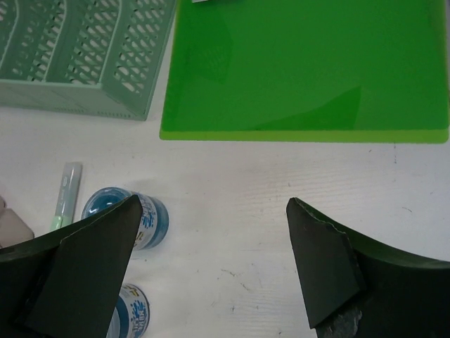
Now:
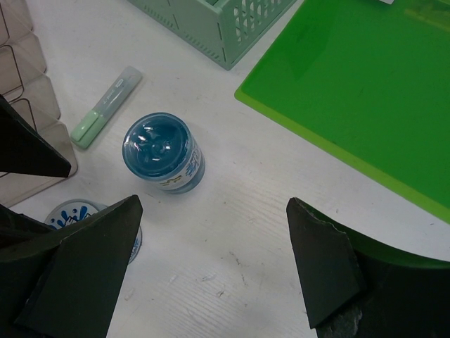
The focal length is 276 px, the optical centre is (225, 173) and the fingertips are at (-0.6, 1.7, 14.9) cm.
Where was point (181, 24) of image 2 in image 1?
[87, 107]
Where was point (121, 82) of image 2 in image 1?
[66, 179]
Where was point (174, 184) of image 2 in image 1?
[142, 240]
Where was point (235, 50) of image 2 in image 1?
[140, 101]
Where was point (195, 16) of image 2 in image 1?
[89, 97]
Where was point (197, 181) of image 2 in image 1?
[165, 226]
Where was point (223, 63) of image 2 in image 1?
[136, 117]
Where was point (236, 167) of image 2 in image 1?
[191, 196]
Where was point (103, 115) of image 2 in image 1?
[65, 215]
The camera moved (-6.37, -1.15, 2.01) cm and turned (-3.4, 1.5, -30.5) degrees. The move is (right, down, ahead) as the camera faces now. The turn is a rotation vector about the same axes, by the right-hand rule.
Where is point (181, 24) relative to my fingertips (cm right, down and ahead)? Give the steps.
In image 1: (87, 107)
Lens distortion: small
Corrected for the turn = (87, 107) rotated by (3.4, -1.5, 30.5) degrees = (134, 24)
Parallax in x = 134 - 181 = -47 px
Pixels from centre = 134 - 225 = -91 px
Depth = (focal length · move right - pixels from centre · move ahead) / parallax = (276 · (-6.37) - (-91) · 2.01) / (-47) = (-1758.12 - (-182.91)) / (-47) = -1575.21 / (-47) = 33.5 cm
Right of the camera = (x - centre x) · depth / focal length = (181 - 225) · 33.5 / 276 = -5.3 cm
Down from the camera = (y - centre y) · depth / focal length = (24 - 173) · 33.5 / 276 = -18.1 cm
From the fingertips = (right, down, depth) - fingertips = (-5.3, -18.1, 33.5) - (-0.6, 1.7, 14.9) = (-4.7, -19.8, 18.6) cm
Is that point where the fingertips would close? no
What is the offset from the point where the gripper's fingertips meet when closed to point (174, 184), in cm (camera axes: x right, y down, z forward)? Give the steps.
In image 1: (142, 240)
Lens distortion: small
Corrected for the turn = (142, 240) rotated by (3.4, -1.5, 30.5) degrees = (117, 171)
Parallax in x = 117 - 174 = -57 px
Pixels from centre = 117 - 225 = -108 px
Depth = (focal length · move right - pixels from centre · move ahead) / parallax = (276 · (-6.37) - (-108) · 2.01) / (-57) = (-1758.12 - (-217.08)) / (-57) = -1541.04 / (-57) = 27.0 cm
Right of the camera = (x - centre x) · depth / focal length = (174 - 225) · 27.0 / 276 = -5.0 cm
Down from the camera = (y - centre y) · depth / focal length = (184 - 173) · 27.0 / 276 = 1.1 cm
From the fingertips = (right, down, depth) - fingertips = (-5.0, 1.1, 27.0) - (-0.6, 1.7, 14.9) = (-4.4, -0.6, 12.1) cm
Is that point where the fingertips would close? no
